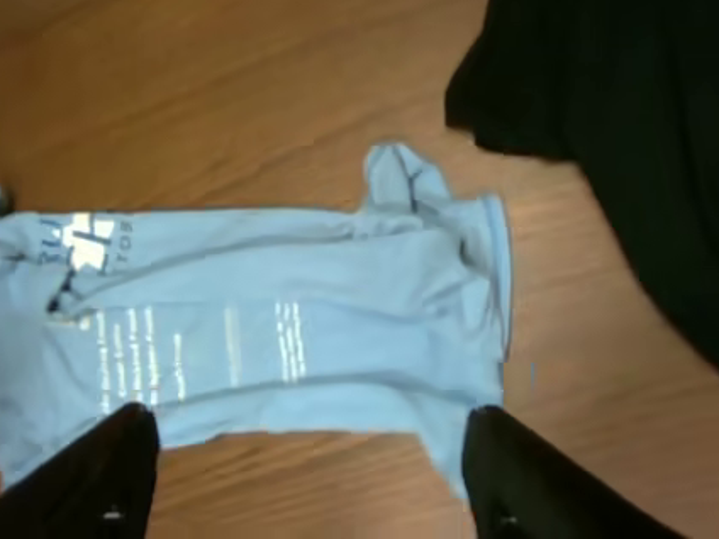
### What's the along-axis gap between the gripper tips and the blue shirt seen at (263, 336)? (Unit: mm) Tell me briefly.
366 mm from the fingertips.

### The blue shirt seen at (263, 336) is on the left or the right of the end effector? Tell me briefly.
Looks like left.

